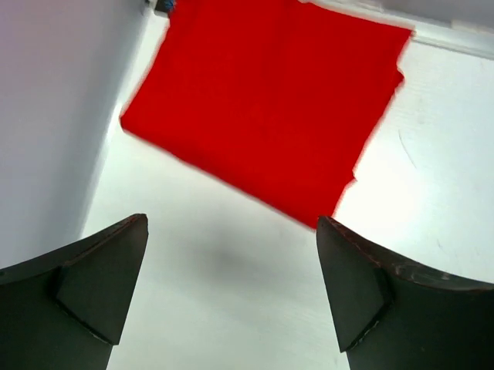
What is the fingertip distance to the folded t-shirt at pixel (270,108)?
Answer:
The folded t-shirt at pixel (270,108) is 21.5 cm away.
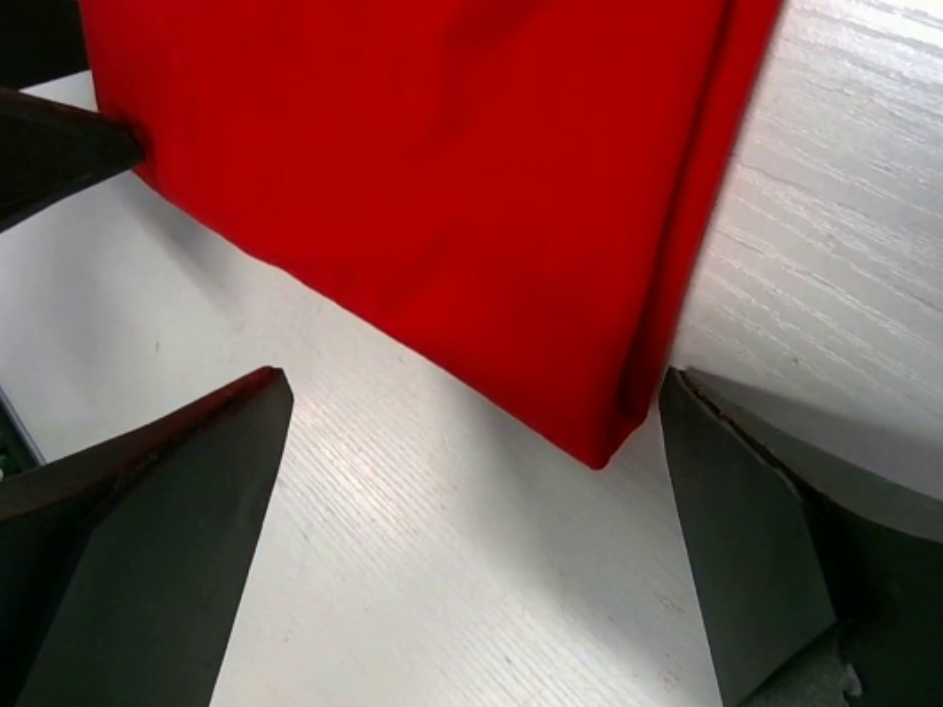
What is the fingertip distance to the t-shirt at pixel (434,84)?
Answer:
The t-shirt at pixel (434,84) is 7.5 cm away.
